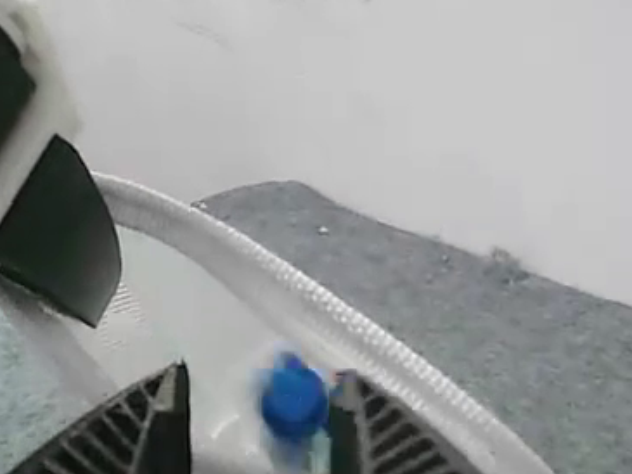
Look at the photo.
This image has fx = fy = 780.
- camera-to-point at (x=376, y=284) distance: 19.4 in.
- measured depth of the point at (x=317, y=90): 24.4 in.
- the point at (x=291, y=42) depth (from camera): 24.8 in.
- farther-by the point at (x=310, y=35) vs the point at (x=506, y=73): 4.9 in.
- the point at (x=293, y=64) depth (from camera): 25.0 in.
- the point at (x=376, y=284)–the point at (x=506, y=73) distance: 6.0 in.
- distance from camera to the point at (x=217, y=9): 27.2 in.
